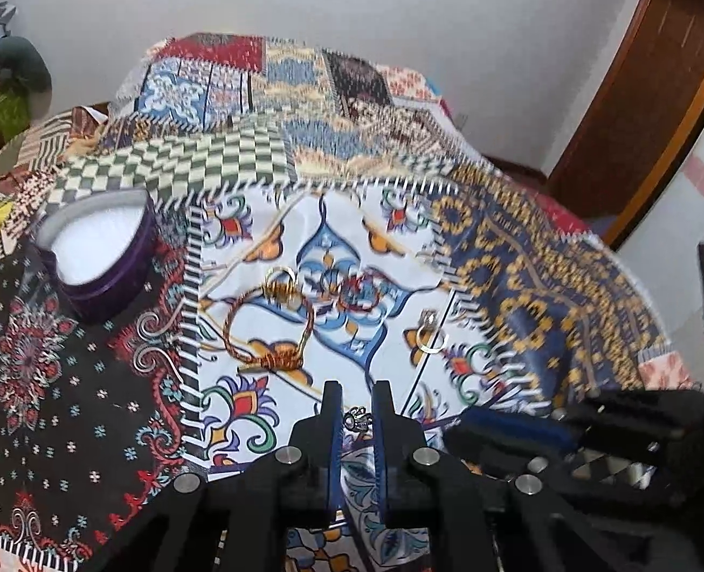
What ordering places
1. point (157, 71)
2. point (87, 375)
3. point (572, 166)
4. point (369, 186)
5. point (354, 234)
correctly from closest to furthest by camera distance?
point (87, 375), point (354, 234), point (369, 186), point (157, 71), point (572, 166)

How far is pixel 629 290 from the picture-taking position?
0.219m

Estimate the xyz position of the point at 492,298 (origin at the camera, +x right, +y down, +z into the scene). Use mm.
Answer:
(104, 8, 230)

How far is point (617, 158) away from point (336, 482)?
215.7 centimetres

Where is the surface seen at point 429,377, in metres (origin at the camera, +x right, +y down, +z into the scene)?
(0.047, 0.055, 0.193)

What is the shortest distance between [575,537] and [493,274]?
229 millimetres

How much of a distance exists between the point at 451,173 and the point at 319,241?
234 millimetres

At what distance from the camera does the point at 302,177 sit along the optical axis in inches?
10.78

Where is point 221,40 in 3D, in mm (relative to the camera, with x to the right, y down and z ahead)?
(-292, -556, 547)

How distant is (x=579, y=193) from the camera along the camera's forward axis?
1656mm

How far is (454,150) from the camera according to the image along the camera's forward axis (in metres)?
0.595

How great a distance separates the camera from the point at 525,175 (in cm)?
202.3

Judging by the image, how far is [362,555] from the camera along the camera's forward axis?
0.110m

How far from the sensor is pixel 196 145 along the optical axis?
11.02 inches

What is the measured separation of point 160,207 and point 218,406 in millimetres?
176

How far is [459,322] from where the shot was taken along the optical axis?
0.233 metres

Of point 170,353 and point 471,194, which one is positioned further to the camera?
point 471,194

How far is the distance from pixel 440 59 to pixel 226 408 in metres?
1.741

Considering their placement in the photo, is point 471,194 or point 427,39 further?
point 427,39

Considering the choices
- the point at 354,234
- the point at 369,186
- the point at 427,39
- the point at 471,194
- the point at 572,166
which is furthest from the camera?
the point at 572,166

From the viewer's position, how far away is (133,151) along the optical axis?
10.14 inches

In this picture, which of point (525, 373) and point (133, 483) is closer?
point (133, 483)

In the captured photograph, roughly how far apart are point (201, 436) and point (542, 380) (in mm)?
200
